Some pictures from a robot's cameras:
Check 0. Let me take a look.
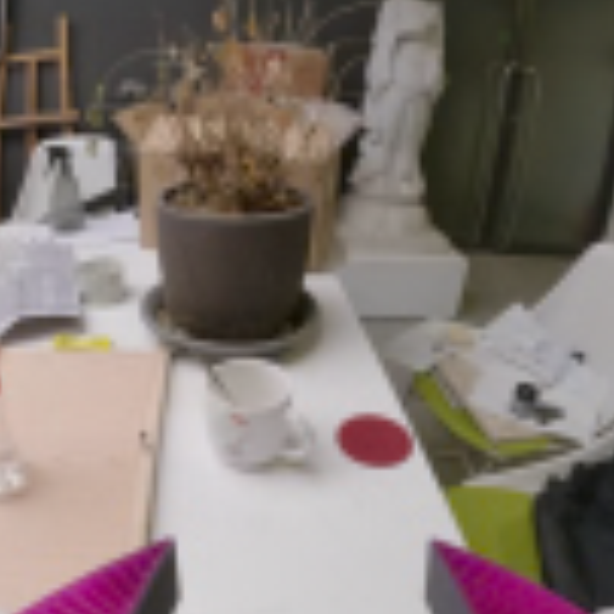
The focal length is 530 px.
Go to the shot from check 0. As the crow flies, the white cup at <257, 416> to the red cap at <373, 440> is 17.0cm.
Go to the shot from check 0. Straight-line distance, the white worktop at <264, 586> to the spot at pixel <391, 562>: 12.1cm.
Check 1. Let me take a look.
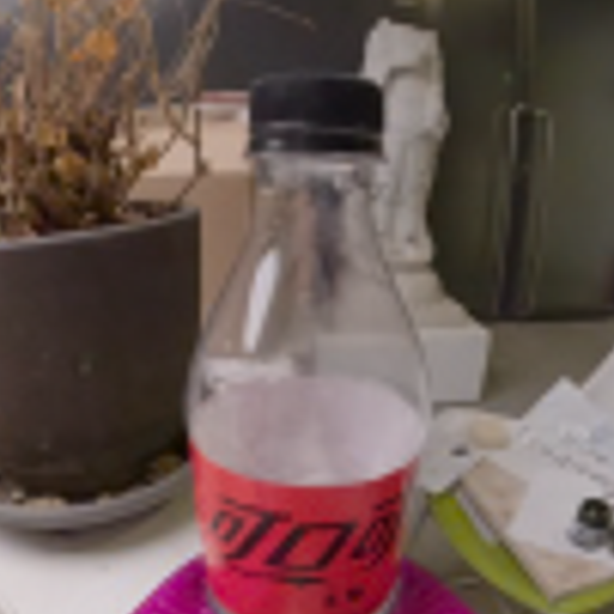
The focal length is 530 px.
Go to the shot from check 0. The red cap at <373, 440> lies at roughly 60.2cm from the camera.
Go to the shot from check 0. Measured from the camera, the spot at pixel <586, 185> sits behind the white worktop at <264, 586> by 304.9cm.
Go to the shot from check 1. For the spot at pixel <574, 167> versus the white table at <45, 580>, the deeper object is the spot at pixel <574, 167>.
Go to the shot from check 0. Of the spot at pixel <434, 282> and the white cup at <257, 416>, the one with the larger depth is the spot at pixel <434, 282>.
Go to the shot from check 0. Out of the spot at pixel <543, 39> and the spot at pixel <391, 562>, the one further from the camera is the spot at pixel <543, 39>.
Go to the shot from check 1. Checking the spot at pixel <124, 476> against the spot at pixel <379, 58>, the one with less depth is the spot at pixel <124, 476>.
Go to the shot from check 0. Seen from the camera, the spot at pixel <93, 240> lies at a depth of 111.8cm.
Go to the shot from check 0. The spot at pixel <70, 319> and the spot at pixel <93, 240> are 37.8cm apart.
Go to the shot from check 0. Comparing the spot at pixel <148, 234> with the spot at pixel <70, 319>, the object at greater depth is the spot at pixel <148, 234>.
